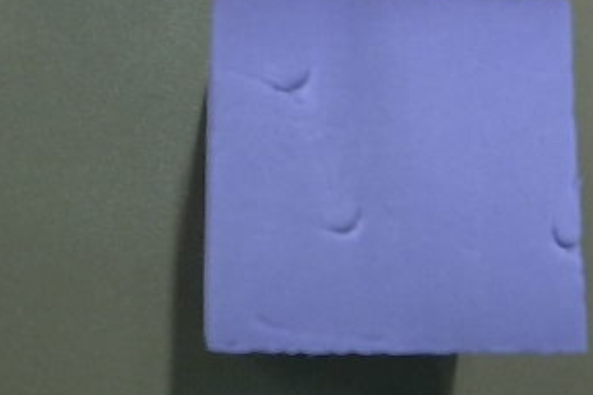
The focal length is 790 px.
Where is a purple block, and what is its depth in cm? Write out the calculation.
Location: (392, 167)
Opposite edges: (208, 168), (576, 168)
Size in pixels = 576 - 208 = 368 px
Real size ~ 6.1 cm
Distance = focal length * real size / size in pixels = 790 * 6.1 / 368 = 13.1 cm
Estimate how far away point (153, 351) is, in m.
0.181
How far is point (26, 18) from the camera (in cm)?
18.7
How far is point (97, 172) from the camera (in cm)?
18.5
